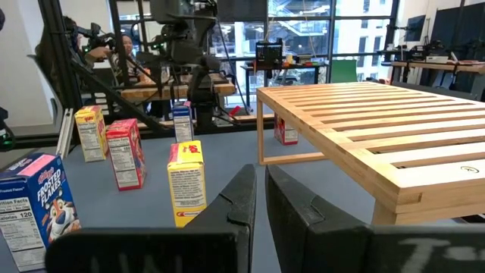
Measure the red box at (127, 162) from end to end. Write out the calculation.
True size ≈ 13.1 cm
Endpoints: (119, 121), (133, 188)
Size in pixels = √((133 - 119)² + (188 - 121)²) = 68 px
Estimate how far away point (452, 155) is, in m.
0.182
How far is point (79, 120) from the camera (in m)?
0.559
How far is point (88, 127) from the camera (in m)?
0.570
